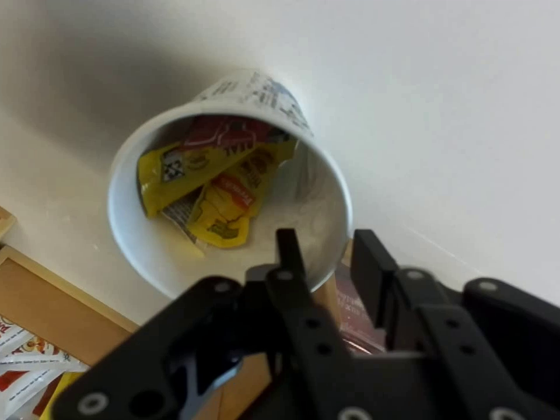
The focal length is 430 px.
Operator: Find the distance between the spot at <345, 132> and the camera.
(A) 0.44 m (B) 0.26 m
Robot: (B)
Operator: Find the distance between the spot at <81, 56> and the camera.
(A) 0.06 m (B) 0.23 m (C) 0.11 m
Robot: (B)
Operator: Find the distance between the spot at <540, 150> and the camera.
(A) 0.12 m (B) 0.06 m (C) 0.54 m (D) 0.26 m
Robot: (D)
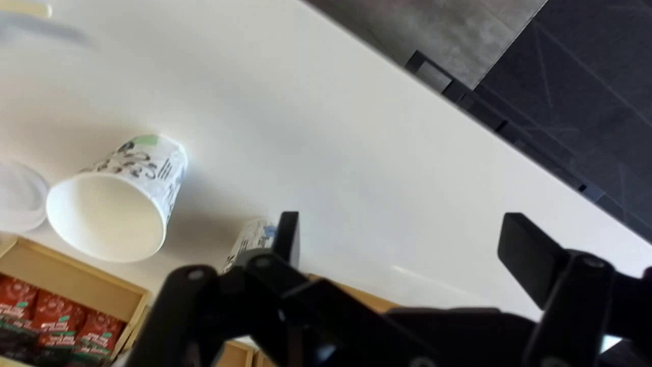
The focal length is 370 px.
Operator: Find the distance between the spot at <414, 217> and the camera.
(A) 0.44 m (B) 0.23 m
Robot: (A)
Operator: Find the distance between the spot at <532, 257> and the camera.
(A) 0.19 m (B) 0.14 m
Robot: (B)
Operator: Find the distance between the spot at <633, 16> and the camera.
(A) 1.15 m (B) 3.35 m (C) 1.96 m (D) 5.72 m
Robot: (A)
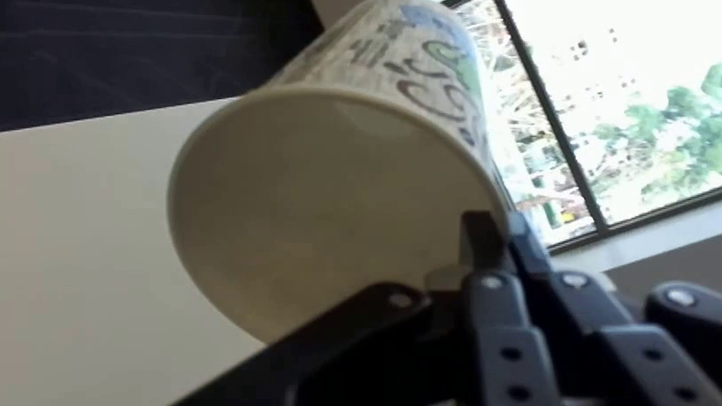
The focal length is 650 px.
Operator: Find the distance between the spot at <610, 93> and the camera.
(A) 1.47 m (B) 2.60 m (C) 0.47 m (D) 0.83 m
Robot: (B)
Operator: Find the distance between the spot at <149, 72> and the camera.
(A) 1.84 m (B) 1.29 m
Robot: (A)
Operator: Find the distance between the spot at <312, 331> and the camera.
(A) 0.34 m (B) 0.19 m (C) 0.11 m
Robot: (C)
